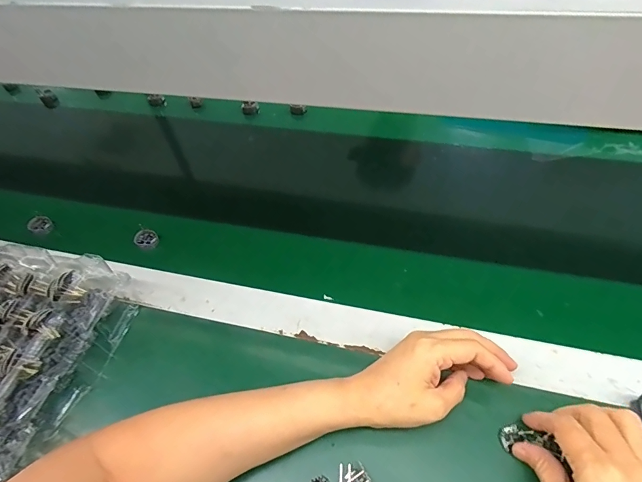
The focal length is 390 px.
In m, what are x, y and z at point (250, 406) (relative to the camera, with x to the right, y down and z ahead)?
(-0.059, 0.140, 0.330)

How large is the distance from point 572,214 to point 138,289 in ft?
3.108

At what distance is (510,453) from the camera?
0.334 meters

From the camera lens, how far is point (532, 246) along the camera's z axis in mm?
967

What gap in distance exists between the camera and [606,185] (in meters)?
0.863

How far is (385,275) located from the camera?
47.9cm

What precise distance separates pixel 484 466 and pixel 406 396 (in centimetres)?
9.6

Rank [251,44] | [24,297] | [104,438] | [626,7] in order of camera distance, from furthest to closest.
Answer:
1. [24,297]
2. [104,438]
3. [251,44]
4. [626,7]

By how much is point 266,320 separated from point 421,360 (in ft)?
0.591

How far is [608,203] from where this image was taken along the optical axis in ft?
2.988

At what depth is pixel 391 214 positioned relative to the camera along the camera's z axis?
880 millimetres

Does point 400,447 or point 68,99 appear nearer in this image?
point 400,447

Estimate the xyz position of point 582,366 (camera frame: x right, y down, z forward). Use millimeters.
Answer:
(252, 120, 377)

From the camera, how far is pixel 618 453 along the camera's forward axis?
0.273m

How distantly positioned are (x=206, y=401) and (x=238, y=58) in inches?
10.89

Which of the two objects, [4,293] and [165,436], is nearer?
[165,436]

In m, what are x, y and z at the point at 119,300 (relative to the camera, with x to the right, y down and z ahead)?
(-0.232, 0.069, 0.453)

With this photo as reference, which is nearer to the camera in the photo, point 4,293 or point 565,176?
point 4,293

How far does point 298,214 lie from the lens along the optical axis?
3.658 feet

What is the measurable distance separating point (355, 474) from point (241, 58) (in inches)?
13.45

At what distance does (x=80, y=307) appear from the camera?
1.412 feet

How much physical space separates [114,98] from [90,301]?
0.576m

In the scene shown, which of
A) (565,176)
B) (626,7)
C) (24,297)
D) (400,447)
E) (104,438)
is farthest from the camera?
(565,176)
